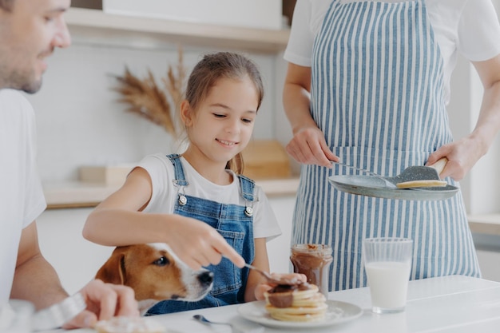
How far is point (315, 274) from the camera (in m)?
1.189
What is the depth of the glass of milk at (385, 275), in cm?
113.5
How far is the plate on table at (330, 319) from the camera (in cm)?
105.4
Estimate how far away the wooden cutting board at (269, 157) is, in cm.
314.5
